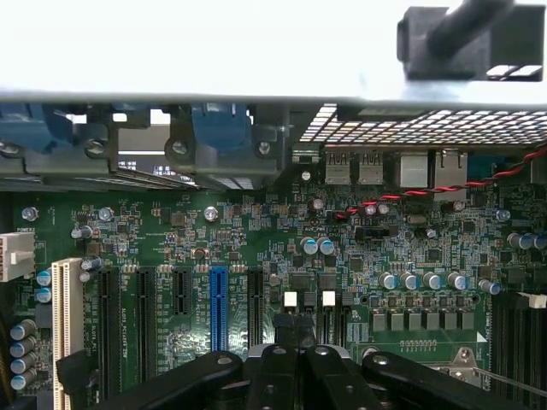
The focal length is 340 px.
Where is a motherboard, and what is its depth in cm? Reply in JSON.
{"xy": [189, 275], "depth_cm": 18.5}
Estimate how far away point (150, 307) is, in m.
0.189
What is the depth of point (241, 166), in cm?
8.3
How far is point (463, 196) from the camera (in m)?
0.168
